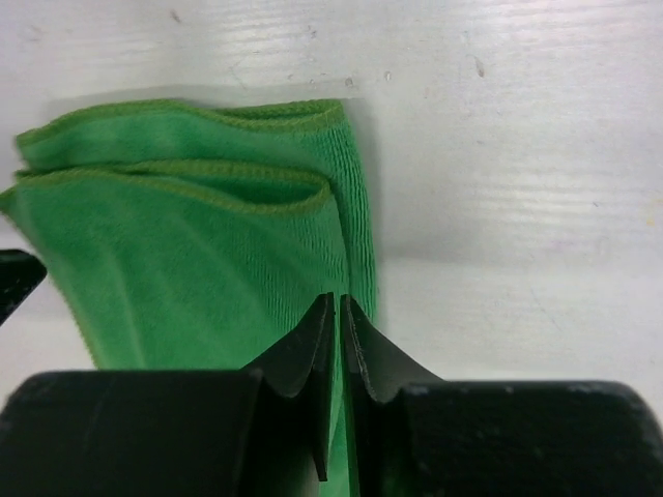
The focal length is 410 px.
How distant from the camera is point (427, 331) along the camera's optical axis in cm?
18.5

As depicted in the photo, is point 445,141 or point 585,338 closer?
point 445,141

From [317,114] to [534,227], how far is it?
9.2 cm

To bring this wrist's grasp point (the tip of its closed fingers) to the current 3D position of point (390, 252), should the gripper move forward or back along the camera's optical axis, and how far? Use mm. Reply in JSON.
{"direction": "forward", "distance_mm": 21}

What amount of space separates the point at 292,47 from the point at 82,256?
132 millimetres

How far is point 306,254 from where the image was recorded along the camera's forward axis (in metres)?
0.160

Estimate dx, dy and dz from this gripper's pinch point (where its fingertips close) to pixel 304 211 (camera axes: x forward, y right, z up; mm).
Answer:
(2, -12, 34)

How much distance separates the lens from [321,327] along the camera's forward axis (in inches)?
4.21

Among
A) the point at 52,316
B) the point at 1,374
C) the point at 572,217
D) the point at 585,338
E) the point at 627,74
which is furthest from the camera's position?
the point at 1,374

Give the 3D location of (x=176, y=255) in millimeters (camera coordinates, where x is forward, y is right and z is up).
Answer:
(177, -71, 0)

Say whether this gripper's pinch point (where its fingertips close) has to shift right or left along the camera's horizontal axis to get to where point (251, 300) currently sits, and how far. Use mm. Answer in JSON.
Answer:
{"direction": "left", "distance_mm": 37}

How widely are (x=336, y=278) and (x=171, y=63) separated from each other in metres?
0.102

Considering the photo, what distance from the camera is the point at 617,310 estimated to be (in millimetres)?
164

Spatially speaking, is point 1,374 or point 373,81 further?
point 1,374

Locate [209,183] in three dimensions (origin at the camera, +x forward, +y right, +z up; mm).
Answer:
(160, -51, 28)

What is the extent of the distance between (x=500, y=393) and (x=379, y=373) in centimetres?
4.7

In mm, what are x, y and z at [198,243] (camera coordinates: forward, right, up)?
(171, -60, 5)

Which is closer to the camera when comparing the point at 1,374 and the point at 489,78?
the point at 489,78

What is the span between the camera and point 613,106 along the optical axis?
13.2 centimetres

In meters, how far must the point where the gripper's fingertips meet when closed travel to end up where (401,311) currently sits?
0.045

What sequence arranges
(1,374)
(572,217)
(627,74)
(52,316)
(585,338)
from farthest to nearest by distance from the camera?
1. (1,374)
2. (52,316)
3. (585,338)
4. (572,217)
5. (627,74)

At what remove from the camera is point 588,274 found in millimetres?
160

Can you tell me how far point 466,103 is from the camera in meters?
0.139

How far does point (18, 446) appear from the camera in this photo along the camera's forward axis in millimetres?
31

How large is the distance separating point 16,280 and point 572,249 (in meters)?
0.220

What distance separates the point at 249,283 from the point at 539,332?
127 mm

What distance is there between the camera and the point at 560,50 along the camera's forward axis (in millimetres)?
127
